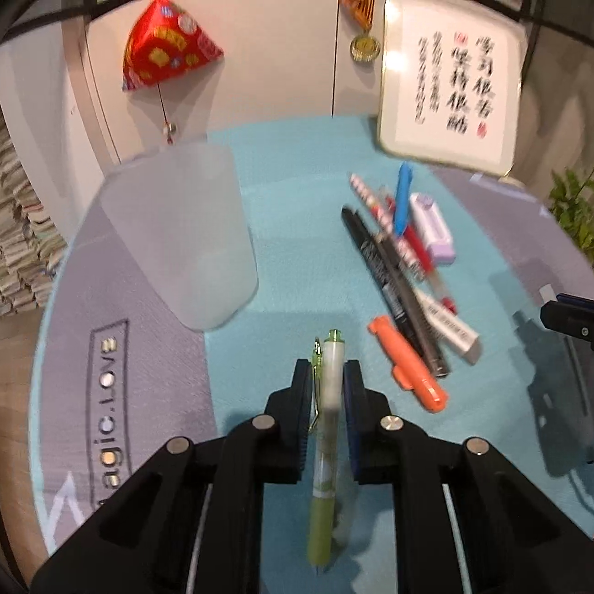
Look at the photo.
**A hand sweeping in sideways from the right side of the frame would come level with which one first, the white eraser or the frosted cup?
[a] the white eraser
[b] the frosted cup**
a

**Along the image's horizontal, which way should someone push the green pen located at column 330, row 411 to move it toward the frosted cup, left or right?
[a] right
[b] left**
b

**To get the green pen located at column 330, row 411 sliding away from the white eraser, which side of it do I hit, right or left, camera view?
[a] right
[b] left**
a

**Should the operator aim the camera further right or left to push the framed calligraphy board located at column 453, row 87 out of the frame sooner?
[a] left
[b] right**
a

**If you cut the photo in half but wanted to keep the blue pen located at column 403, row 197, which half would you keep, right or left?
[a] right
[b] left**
a

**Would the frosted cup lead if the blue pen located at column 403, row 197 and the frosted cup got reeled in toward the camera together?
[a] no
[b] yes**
b

